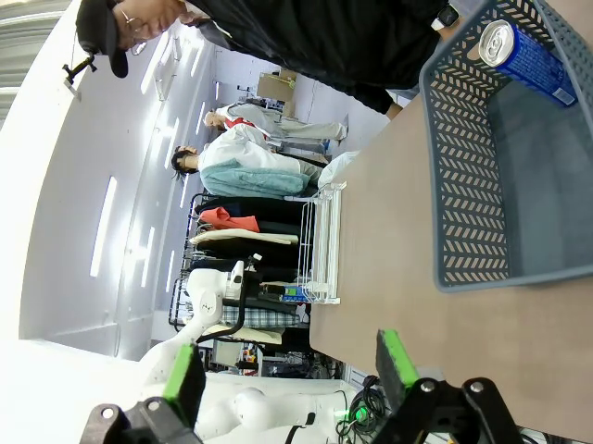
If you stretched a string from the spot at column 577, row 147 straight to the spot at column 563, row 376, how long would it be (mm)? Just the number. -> 240
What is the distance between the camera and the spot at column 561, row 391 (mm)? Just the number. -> 233
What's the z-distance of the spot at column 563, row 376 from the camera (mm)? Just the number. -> 237
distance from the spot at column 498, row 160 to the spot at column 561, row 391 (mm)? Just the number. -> 300
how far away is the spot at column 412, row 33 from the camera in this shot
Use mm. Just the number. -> 605
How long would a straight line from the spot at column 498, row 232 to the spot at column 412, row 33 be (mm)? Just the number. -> 486
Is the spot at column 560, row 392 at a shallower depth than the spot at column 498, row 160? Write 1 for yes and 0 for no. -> 1
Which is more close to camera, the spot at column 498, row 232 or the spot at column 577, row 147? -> spot at column 577, row 147
